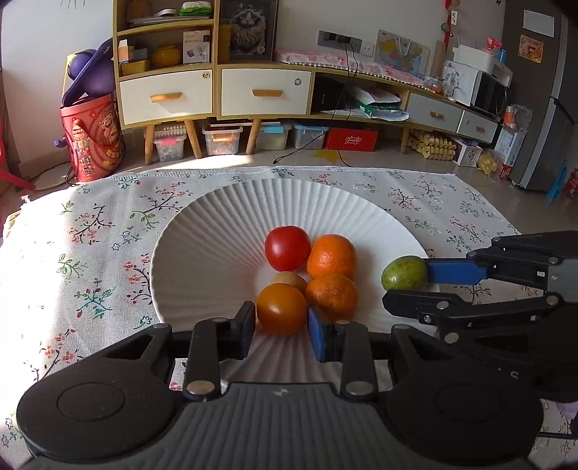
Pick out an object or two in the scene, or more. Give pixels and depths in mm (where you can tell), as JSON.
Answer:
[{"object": "small brown fruit", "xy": [289, 280]}, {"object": "red tomato", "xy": [287, 247], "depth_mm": 205}, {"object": "white ribbed plate", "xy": [217, 231], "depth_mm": 216}, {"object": "orange-coloured round fruit", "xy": [282, 309], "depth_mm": 153}]

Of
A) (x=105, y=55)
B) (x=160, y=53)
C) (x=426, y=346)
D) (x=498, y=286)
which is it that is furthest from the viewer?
(x=160, y=53)

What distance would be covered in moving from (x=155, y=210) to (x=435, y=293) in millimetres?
271

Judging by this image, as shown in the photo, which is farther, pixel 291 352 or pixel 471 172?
pixel 471 172

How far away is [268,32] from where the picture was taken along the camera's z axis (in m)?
0.941

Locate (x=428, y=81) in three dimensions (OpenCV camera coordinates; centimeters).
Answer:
(86.4, -96.8, 118.1)

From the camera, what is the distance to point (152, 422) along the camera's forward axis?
0.147 ft

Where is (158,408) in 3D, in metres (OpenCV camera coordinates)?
(-0.028, 0.037, 0.049)

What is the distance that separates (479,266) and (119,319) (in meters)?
0.253

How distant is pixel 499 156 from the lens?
4.615 ft

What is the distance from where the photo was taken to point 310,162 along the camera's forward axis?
1.138 m

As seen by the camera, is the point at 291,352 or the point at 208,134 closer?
the point at 291,352

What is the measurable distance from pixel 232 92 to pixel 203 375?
3.474ft

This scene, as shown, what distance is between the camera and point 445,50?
1120mm

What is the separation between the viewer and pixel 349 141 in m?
1.246

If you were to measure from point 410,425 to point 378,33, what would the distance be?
1.647 metres

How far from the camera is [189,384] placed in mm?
60

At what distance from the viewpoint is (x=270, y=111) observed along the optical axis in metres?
1.004
